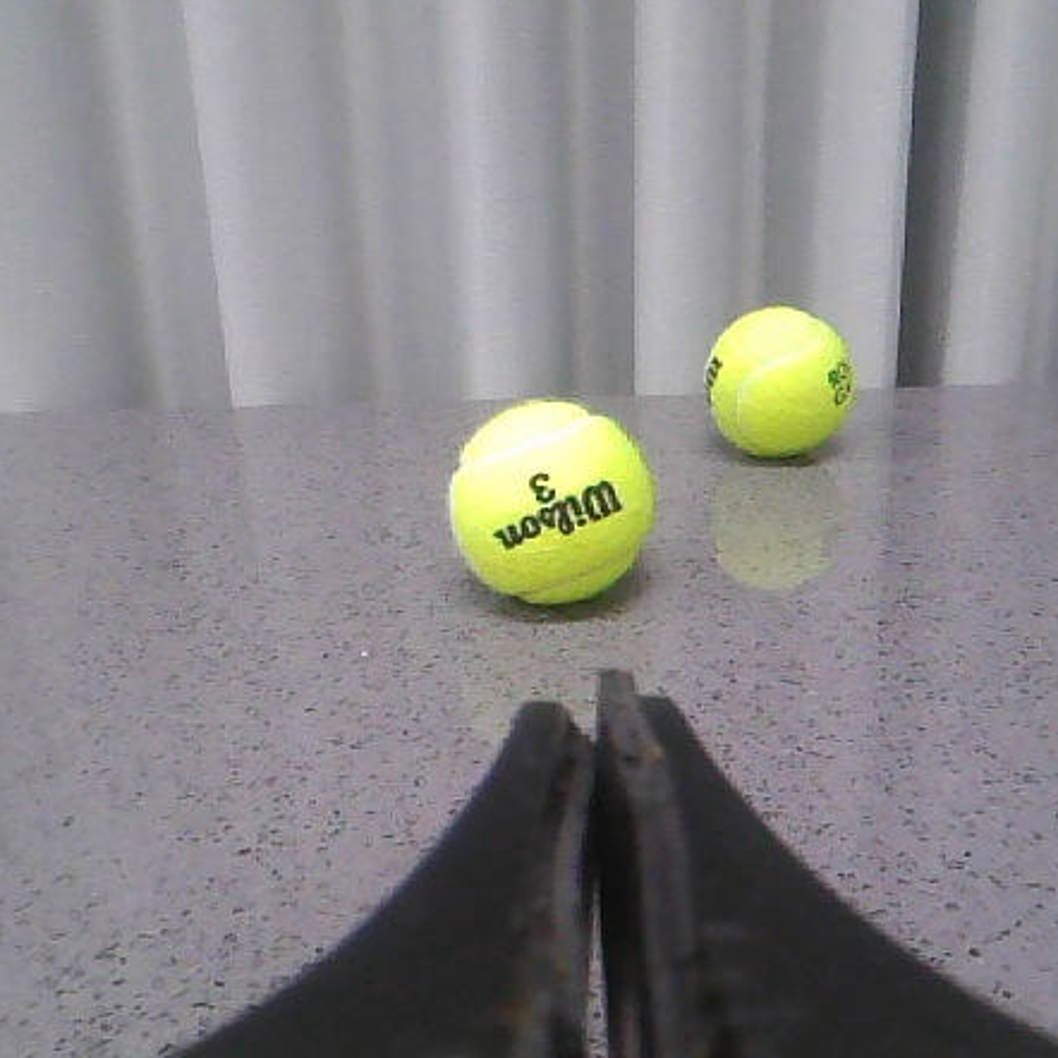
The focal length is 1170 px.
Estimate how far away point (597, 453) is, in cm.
37.5
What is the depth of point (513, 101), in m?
0.62
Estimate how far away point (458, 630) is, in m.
0.38
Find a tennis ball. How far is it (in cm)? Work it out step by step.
Location: (549, 484)
Opposite edges: (511, 594), (588, 413)
Size in pixels = √((588 − 511)² + (594 − 413)²) = 197 px
Physical size ≈ 6.4 cm
Depth = focal length × physical size ÷ size in pixels = 1170 × 6.4 ÷ 197 = 38.0 cm
